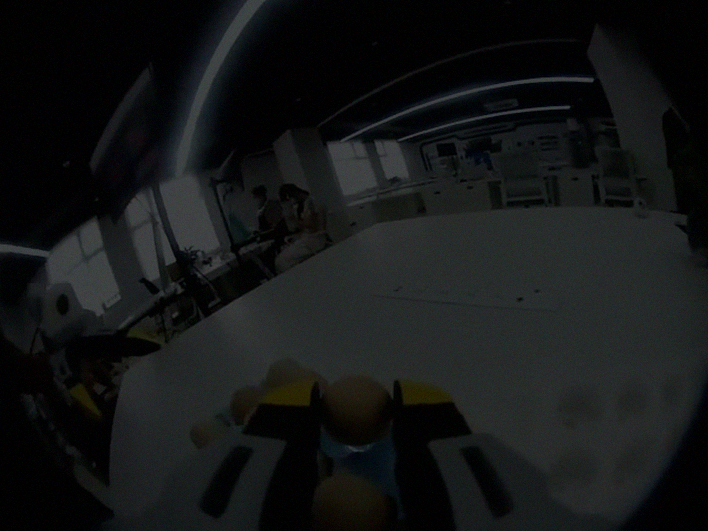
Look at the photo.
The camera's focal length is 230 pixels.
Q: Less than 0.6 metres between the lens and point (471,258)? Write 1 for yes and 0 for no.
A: 1
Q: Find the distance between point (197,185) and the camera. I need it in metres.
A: roughly 3.467 metres
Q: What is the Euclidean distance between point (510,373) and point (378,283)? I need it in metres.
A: roughly 0.300 metres
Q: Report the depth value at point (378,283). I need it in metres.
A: roughly 0.436 metres
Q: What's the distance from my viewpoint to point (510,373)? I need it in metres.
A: roughly 0.159 metres
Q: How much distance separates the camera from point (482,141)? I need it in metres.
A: roughly 3.931 metres
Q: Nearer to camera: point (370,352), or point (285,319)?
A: point (370,352)
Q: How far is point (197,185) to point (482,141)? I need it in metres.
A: roughly 5.962 metres
